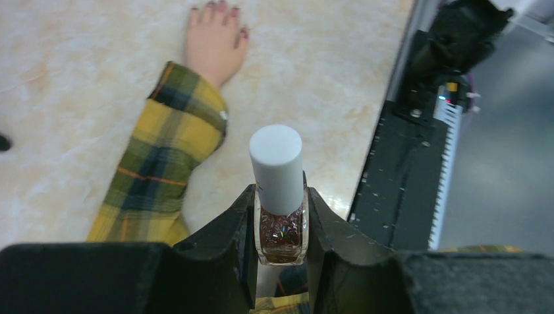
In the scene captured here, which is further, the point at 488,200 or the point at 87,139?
the point at 488,200

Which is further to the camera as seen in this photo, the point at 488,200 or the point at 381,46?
the point at 381,46

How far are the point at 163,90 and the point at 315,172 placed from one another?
222 mm

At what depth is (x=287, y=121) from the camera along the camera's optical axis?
0.420 metres

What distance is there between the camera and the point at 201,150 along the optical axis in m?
0.336

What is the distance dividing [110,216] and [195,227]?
0.093 m

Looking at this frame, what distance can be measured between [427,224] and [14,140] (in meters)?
0.543

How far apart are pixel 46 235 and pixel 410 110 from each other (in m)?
0.517

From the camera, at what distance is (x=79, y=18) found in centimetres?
41.9

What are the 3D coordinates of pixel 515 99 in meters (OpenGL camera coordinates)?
(0.441, 0.106, -0.514)

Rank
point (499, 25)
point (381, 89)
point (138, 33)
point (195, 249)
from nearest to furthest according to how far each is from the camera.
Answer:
point (195, 249), point (499, 25), point (138, 33), point (381, 89)

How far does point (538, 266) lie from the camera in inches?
1.23

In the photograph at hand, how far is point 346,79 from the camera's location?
1.530ft

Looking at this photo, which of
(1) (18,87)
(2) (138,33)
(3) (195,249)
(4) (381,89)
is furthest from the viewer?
(4) (381,89)

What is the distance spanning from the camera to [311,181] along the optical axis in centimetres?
39.4

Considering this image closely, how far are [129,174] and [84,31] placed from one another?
25.4 cm

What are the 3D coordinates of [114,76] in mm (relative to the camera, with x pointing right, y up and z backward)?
(-226, 112, -397)

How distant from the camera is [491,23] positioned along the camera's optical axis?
1.125 ft

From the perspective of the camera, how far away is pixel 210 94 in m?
0.357

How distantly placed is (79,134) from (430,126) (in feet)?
1.663

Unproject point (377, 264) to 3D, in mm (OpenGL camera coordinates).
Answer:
(14, -15, -39)

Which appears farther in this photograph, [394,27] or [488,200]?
[394,27]

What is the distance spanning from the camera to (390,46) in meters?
0.511
